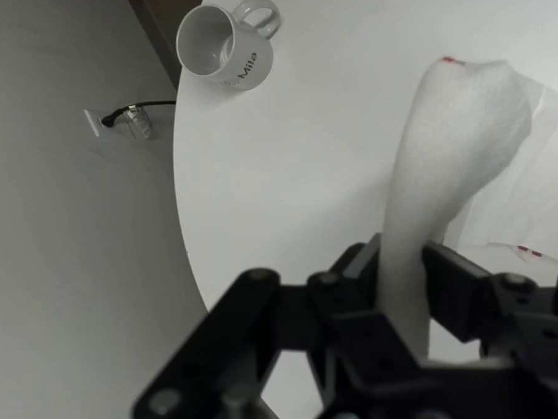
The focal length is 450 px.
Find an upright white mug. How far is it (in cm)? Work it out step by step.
Position in the image: (254, 56)
Opposite edges: (178, 29), (272, 49)
Span in pixels = √((272 - 178)² + (49 - 29)²) = 96 px
Actual span ≈ 11.8 cm
Distance from the camera = focal length × actual span / span in pixels = 450 × 11.8 / 96 = 55.3 cm
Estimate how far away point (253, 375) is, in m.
0.11
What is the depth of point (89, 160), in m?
1.01
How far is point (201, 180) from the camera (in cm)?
66.8
